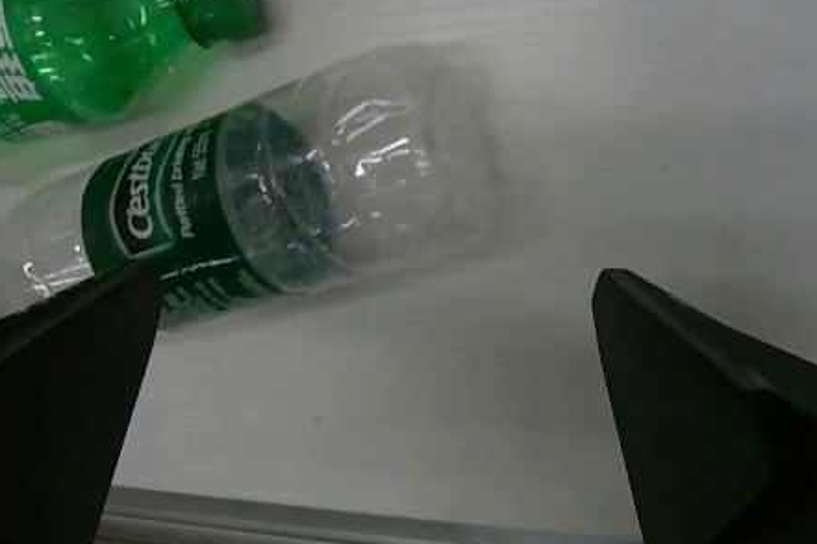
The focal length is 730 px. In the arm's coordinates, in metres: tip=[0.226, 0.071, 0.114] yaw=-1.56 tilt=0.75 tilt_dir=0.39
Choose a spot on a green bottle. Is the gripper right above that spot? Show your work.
Green bottle: at (32, 45)
Where the gripper would land: (483, 201)
Offset right in the image ≈ -0.134 m
Offset up in the image ≈ 0.049 m
Image right, in the arm's axes = (cos(yaw), sin(yaw)) = (cos(-1.56), sin(-1.56)) = (0.011, -1.000)
Image up, in the arm's axes = (-sin(yaw), cos(yaw)) = (1.000, 0.011)
Move = offset right × image right + offset up × image up = -0.134 × (0.011, -1.000) + 0.049 × (1.000, 0.011) = (0.048, 0.135) m
Goal = tip + move = (0.226, 0.071) + (0.048, 0.135) = (0.274, 0.206) m
Distance to move = √(0.048² + 0.135²) = 0.143 m
Lined up (within 0.02 m)? 0.143 ≥ 0.02, so no
